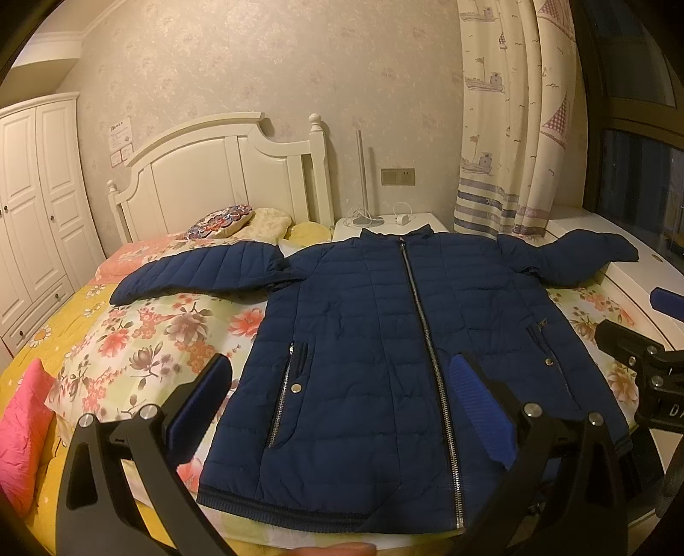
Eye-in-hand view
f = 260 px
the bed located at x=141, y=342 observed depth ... 13.1 in
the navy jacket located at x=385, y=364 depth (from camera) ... 12.3 in
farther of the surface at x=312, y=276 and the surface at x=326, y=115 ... the surface at x=326, y=115
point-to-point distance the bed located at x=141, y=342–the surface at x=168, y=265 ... 8.6 in
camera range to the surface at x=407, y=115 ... 42.4 in
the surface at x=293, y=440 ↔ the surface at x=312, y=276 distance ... 13.4 in
